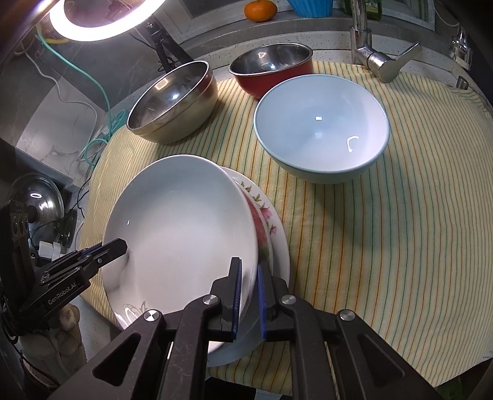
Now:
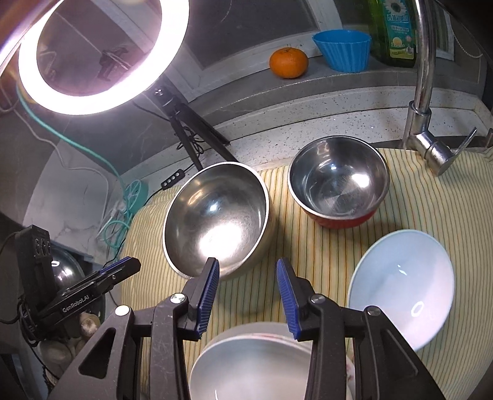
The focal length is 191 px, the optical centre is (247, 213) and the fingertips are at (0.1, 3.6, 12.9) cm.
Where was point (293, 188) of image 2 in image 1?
[233, 70]
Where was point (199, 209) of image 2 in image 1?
[164, 97]
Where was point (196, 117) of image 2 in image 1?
[177, 47]
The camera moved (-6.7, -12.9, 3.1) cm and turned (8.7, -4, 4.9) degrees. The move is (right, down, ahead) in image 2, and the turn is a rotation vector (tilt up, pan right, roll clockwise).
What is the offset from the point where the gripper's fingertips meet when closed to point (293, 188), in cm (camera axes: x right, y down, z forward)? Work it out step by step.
In image 1: (233, 70)
Lens distortion: too large to triangulate
Depth ≈ 19.1 cm
Right of the camera = (x - centre x) × depth / focal length = (293 - 247) × 19.1 / 191 = 4.6 cm
Down from the camera = (y - centre y) × depth / focal length = (188 - 213) × 19.1 / 191 = -2.5 cm
Offset = (right, down, depth) - fingertips = (4.6, -2.5, 19.1) - (0.1, 3.6, 12.9) = (4.5, -6.1, 6.2) cm
Between the fingers? no
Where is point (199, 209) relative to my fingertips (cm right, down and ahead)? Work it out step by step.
In image 1: (164, 97)
Lens distortion: too large to triangulate
Depth ≈ 25.4 cm
Right of the camera ≈ -6.5 cm
Down from the camera ≈ -0.7 cm
Offset = (right, down, depth) - fingertips = (-6.5, -0.7, 25.4) - (0.1, 3.6, 12.9) = (-6.6, -4.3, 12.5) cm
Between the fingers? no
